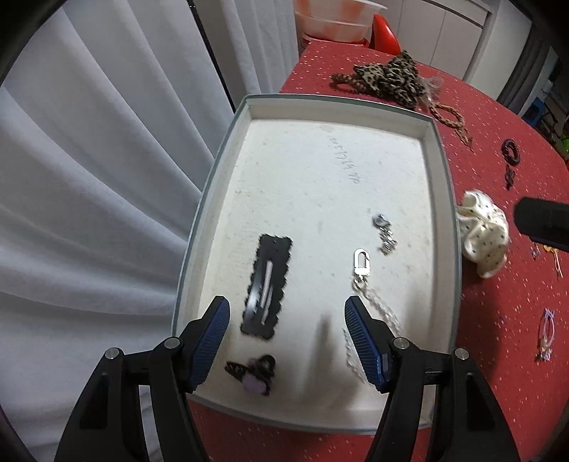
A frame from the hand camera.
- If the shallow white box at pixel [432, 167] were dragged vertically to the bottom of the photo, would the bottom-right quarter contain it?
= yes
- Would the left-right distance between the black scalloped hair clip and the clasp start shrinking if the black scalloped hair clip rolled toward the left of the picture?
= no
- Which half of the photo, right or left, would you crop off to get rid of the part of the shallow white box at pixel [432, 167]?
= right
- From the camera's angle, does the clasp head right if it's pushed away from the black scalloped hair clip?
= yes
